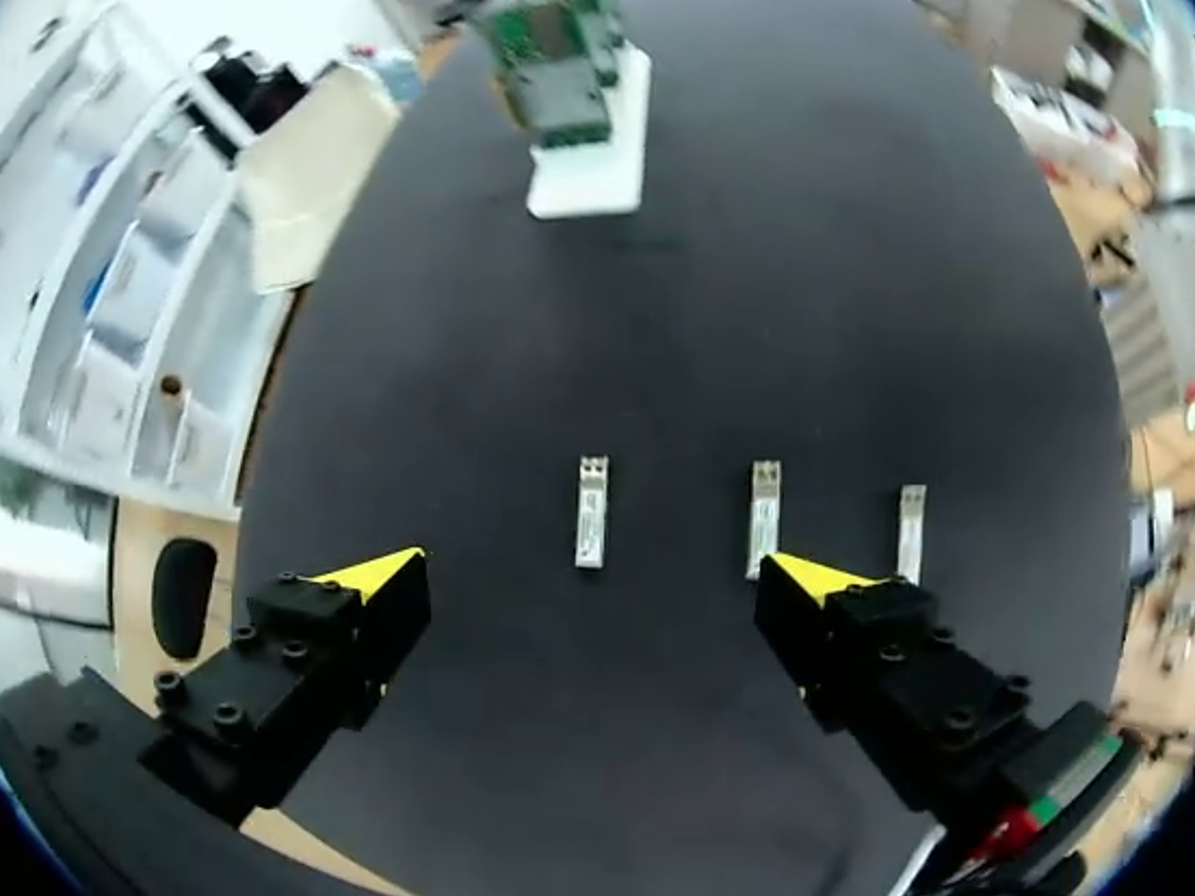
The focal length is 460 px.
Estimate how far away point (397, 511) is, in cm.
25.7
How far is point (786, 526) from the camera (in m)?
0.202
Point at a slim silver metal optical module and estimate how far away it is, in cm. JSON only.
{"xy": [592, 466], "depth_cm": 23.5}
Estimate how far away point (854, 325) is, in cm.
22.8
